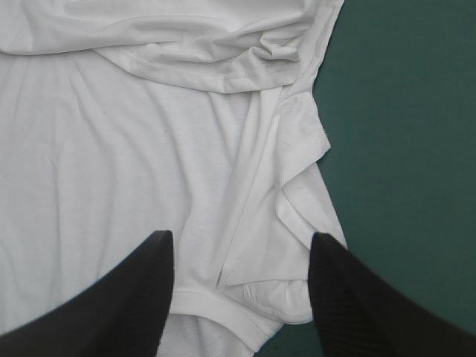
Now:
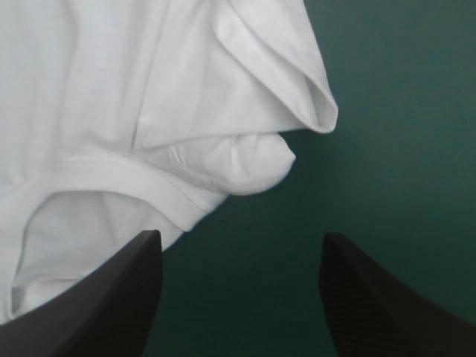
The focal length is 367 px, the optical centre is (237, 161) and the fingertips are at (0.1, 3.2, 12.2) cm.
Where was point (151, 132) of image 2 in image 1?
[232, 274]
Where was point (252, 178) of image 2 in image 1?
[300, 311]
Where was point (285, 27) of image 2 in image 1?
[318, 211]
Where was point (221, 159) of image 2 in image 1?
[280, 297]
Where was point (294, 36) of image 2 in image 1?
[324, 217]
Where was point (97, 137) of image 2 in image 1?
[196, 276]
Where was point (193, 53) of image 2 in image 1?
[262, 224]
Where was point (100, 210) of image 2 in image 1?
[195, 330]
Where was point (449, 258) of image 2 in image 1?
out of view
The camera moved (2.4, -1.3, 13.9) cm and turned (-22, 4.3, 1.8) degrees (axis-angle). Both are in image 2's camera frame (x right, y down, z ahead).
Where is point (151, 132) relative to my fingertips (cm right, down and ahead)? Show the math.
Same point in image 1: (232, 274)
Lens distortion: small
Corrected for the turn = (232, 274) rotated by (22, -4.3, -1.8) degrees = (206, 130)
Disparity in x = 206 − 151 = 55 px
Pixels from centre = 206 − 237 = -31 px
Depth = (focal length × move right − pixels from centre × move ahead) ÷ disparity = (367 × 2.4 − (-31) × 13.9) ÷ 55 = (880.8 − (-430.9)) ÷ 55 = 1311.7 ÷ 55 = 23.8 cm
Right of the camera = (x − centre x) × depth ÷ focal length = (151 − 237) × 23.8 ÷ 367 = -5.6 cm
Down from the camera = (y − centre y) × depth ÷ focal length = (132 − 161) × 23.8 ÷ 367 = -1.9 cm
Offset = (right, down, depth) − fingertips = (-5.6, -1.9, 23.8) − (0.1, 3.2, 12.2) = (-5.7, -5.1, 11.6) cm
If I closed now, would that point be between the fingertips? no
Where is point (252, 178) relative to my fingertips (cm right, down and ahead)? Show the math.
Same point in image 1: (300, 311)
Lens distortion: small
Corrected for the turn = (300, 311) rotated by (22, -4.3, -1.8) degrees = (270, 160)
Disparity in x = 270 − 252 = 18 px
Pixels from centre = 270 − 237 = 33 px
Depth = (focal length × move right − pixels from centre × move ahead) ÷ disparity = (367 × 2.4 − 33 × 13.9) ÷ 18 = (880.8 − 458.7) ÷ 18 = 422.1 ÷ 18 = 23.5 cm
Right of the camera = (x − centre x) × depth ÷ focal length = (252 − 237) × 23.5 ÷ 367 = 1.0 cm
Down from the camera = (y − centre y) × depth ÷ focal length = (178 − 161) × 23.5 ÷ 367 = 1.1 cm
Offset = (right, down, depth) − fingertips = (1.0, 1.1, 23.5) − (0.1, 3.2, 12.2) = (0.9, -2.1, 11.3) cm
If I closed now, would that point be between the fingertips? no
